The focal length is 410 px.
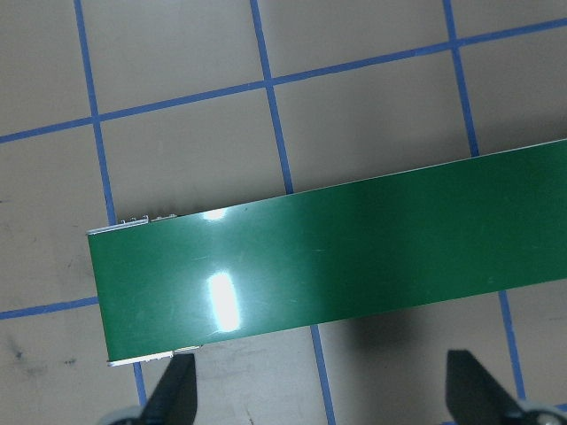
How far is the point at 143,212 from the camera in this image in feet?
1.800

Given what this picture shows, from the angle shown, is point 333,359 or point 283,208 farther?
point 333,359

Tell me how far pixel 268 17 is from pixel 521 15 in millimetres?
326

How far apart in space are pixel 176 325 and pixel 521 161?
1.403 feet

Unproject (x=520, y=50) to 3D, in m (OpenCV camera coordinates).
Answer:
(0.297, -0.204, 0.521)

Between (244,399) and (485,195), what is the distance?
38.9cm

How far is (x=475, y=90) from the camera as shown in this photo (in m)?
0.524

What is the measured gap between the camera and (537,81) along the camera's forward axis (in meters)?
0.519

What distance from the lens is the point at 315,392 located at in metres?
0.529

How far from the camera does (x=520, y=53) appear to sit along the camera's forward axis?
52.1 cm

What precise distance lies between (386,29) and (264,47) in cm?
16.1

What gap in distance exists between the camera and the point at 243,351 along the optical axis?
1.757ft

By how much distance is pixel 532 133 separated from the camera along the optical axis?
51.8 centimetres

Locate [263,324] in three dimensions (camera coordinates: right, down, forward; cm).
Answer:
(-2.8, 12.9, 46.2)

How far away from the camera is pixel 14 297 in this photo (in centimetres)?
55.7

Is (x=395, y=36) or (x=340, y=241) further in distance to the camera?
(x=395, y=36)

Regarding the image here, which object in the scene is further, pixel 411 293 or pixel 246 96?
pixel 246 96

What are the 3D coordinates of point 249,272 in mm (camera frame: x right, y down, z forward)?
(-45, 71, 466)

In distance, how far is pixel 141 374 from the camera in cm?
54.3

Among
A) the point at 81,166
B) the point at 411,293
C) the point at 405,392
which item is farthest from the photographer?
the point at 81,166

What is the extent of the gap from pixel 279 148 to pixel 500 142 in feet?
0.928

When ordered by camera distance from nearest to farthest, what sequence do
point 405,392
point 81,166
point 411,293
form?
point 411,293
point 405,392
point 81,166

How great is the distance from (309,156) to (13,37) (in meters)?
0.445
